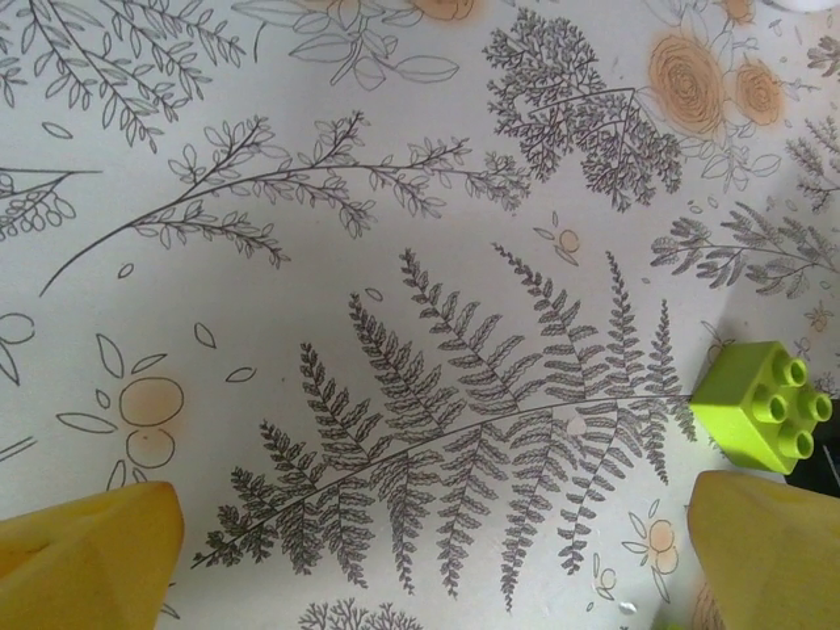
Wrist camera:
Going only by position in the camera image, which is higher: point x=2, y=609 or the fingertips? The fingertips.
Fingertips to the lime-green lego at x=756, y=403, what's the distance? About 12.1cm.
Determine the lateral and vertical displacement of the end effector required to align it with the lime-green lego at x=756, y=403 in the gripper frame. Right by 10.2cm and down by 2.2cm.
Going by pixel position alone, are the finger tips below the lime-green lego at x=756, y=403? Yes.
